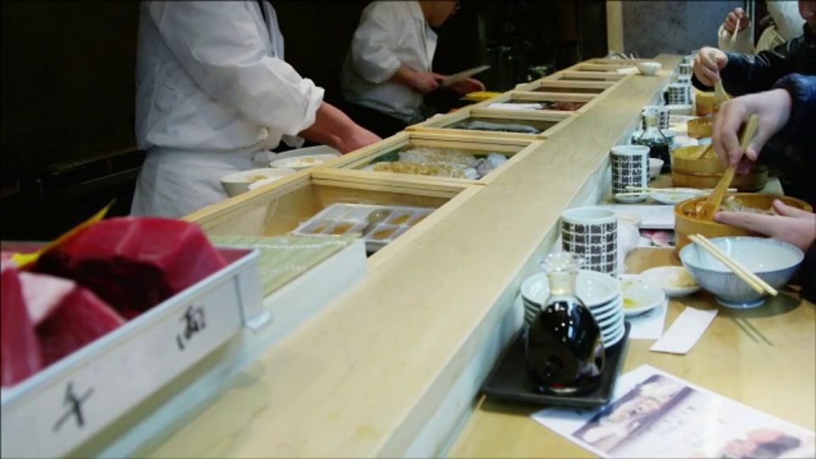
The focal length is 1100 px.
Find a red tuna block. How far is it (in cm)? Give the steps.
Pixel: (135, 261)
Endpoints: (36, 264), (222, 257)
Size in pixels = √((222 - 36)² + (264 - 257)²) = 186 px
Physical size ≈ 15.9 cm
Distance = focal length · physical size / size in pixels = 1100 · 15.9 / 186 = 94.0 cm
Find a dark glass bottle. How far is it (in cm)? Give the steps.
Pixel: (563, 335)
Endpoints: (562, 252), (565, 393)
Size in pixels = √((565 - 562)² + (393 - 252)²) = 141 px
Physical size ≈ 14.5 cm
Distance = focal length · physical size / size in pixels = 1100 · 14.5 / 141 = 113.1 cm
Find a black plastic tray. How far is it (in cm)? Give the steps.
Pixel: (524, 392)
Endpoints: (485, 382), (620, 371)
Size in pixels = √((620 - 485)² + (382 - 371)²) = 135 px
Physical size ≈ 14.2 cm
Distance = focal length · physical size / size in pixels = 1100 · 14.2 / 135 = 115.7 cm
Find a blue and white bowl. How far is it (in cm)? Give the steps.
Pixel: (750, 257)
Endpoints: (688, 271), (801, 263)
Size in pixels = √((801 - 688)² + (271 - 263)²) = 113 px
Physical size ≈ 13.8 cm
Distance = focal length · physical size / size in pixels = 1100 · 13.8 / 113 = 134.3 cm
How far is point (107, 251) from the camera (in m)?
0.932
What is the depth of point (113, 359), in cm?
88.9
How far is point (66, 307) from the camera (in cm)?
89.9
